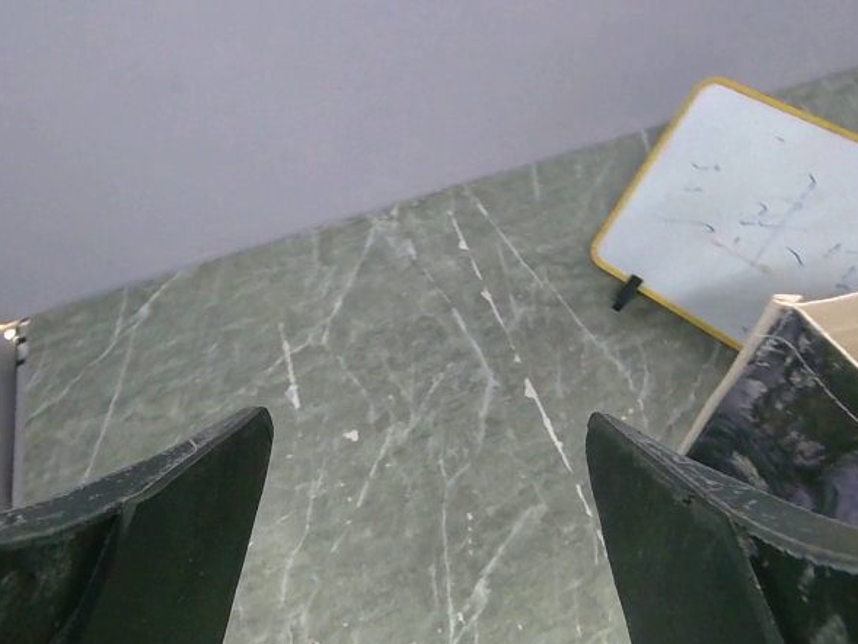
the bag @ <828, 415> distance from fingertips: 0.223 m.
